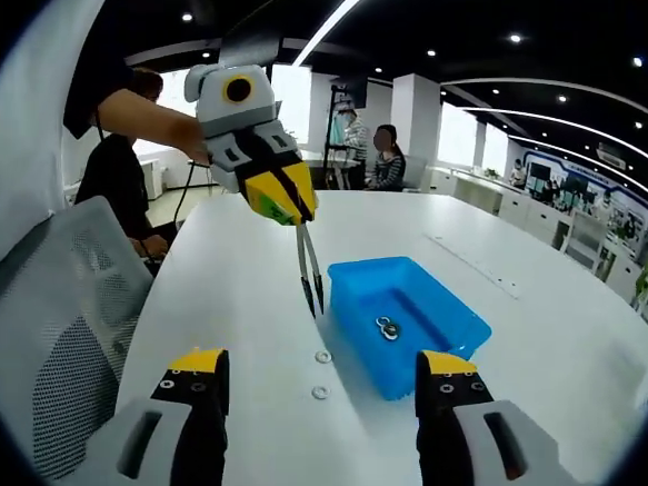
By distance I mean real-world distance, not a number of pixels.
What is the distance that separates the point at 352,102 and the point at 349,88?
0.143 metres

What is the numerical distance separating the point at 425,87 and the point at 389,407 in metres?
4.828

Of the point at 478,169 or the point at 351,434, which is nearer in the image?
the point at 351,434

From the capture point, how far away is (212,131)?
0.180 meters

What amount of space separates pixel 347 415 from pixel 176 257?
14.33 inches

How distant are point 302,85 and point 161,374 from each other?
15.821 ft

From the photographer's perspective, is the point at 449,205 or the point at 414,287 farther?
the point at 449,205

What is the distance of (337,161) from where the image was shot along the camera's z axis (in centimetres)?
228.4

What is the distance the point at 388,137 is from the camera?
2.054 m

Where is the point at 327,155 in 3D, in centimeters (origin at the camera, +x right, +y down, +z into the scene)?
(2.9, -77.2, 196.8)

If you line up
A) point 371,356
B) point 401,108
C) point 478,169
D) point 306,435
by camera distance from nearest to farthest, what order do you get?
point 306,435 < point 371,356 < point 401,108 < point 478,169

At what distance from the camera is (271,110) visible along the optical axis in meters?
0.199

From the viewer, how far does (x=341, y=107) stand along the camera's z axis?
6.055ft

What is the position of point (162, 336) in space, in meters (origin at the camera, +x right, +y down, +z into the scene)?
(-0.178, 0.102, 0.200)

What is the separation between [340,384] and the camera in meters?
0.183

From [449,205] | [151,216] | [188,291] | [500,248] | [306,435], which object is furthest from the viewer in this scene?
[151,216]

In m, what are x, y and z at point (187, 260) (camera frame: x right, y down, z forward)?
(-0.231, 0.029, 0.349)

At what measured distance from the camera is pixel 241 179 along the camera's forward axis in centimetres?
16.0

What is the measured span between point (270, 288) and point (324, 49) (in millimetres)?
4372

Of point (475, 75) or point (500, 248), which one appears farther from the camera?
point (475, 75)

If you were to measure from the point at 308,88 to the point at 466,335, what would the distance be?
480.1 cm

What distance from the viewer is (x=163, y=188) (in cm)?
369.9

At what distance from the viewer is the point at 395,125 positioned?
4.063 metres
